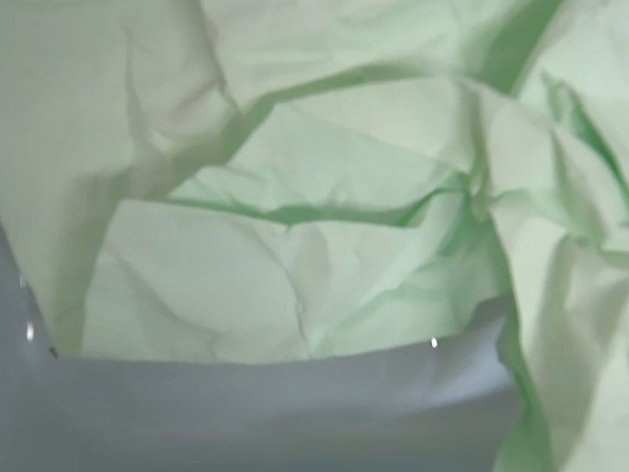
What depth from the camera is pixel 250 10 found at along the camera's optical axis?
8.1 cm

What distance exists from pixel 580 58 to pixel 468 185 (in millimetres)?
25

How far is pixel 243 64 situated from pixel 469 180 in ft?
0.13

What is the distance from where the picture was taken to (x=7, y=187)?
87mm

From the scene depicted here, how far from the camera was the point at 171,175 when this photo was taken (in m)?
0.09

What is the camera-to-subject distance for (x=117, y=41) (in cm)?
8.6

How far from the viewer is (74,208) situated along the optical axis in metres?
0.09

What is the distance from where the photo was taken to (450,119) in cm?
8.0

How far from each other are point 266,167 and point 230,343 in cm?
3.0

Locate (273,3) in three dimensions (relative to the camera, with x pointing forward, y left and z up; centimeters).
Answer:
(8.0, 0.6, 3.4)

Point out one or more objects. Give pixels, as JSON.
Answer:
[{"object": "dustpan", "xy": [176, 446]}]

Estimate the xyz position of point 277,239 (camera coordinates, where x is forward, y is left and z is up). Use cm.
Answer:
(8.2, 0.6, 0.0)

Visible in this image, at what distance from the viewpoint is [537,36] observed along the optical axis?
0.08 m

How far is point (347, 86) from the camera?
0.278 feet

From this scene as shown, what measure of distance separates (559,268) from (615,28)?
3.6cm
